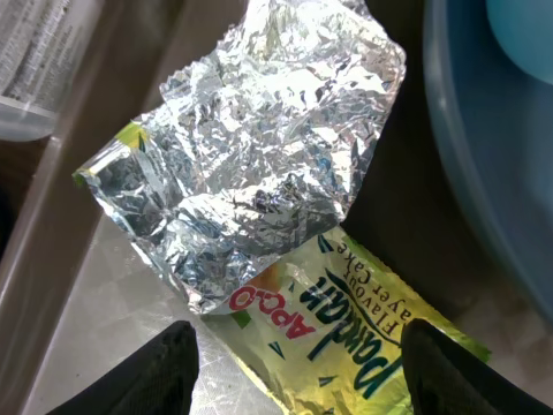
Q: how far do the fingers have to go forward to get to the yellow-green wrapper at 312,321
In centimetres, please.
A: 1.2 cm
